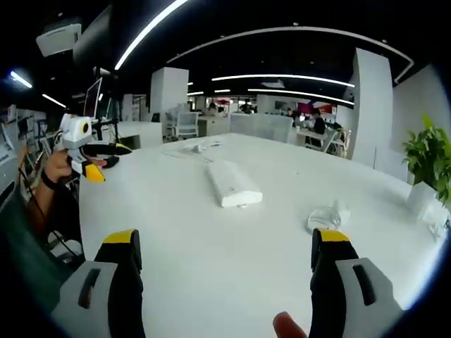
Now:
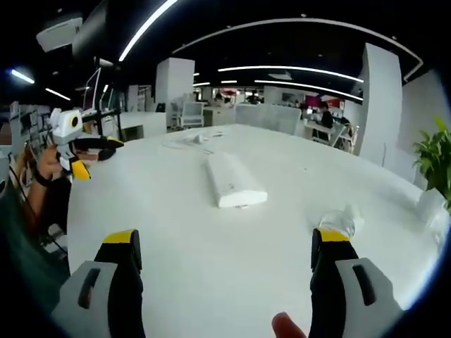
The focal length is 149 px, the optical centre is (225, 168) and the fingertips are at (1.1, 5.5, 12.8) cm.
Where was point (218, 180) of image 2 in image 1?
[219, 184]
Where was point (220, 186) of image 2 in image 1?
[221, 188]
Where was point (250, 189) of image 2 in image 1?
[248, 190]
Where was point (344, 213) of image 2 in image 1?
[333, 208]
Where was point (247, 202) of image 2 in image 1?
[246, 202]
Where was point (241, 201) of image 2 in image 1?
[241, 200]
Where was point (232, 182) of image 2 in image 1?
[232, 185]
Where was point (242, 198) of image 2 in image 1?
[242, 199]
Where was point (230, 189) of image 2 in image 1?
[231, 191]
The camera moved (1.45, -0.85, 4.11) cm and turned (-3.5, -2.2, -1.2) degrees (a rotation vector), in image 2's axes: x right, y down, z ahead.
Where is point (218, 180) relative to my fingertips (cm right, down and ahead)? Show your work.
Match in image 1: (219, 184)
Lens distortion: small
With the camera's turn undone = (219, 184) rotated by (3.5, 2.2, 1.2) degrees = (225, 175)
Shift in x = 225 − 218 = 7 px, too small to triangulate
Depth ≈ 30.1 cm
Right of the camera = (x − centre x) × depth / focal length = (218 − 225) × 30.1 / 149 = -1.4 cm
Down from the camera = (y − centre y) × depth / focal length = (180 − 168) × 30.1 / 149 = 2.4 cm
From the fingertips = (right, down, depth) − fingertips = (-1.4, 2.4, 30.1) − (1.1, 5.5, 12.8) = (-2.5, -3.1, 17.3) cm
Is that point where the fingertips would close? no
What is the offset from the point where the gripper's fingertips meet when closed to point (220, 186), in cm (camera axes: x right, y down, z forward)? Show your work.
Match in image 1: (221, 188)
Lens distortion: small
With the camera's turn undone = (221, 188) rotated by (3.5, 2.2, 1.2) degrees = (226, 179)
Shift in y = 179 − 186 = -7 px, too small to triangulate
Depth ≈ 27.9 cm
Right of the camera = (x − centre x) × depth / focal length = (220 − 225) × 27.9 / 149 = -0.9 cm
Down from the camera = (y − centre y) × depth / focal length = (186 − 168) × 27.9 / 149 = 3.4 cm
From the fingertips = (right, down, depth) − fingertips = (-0.9, 3.4, 27.9) − (1.1, 5.5, 12.8) = (-2.0, -2.1, 15.1) cm
Is that point where the fingertips would close? no
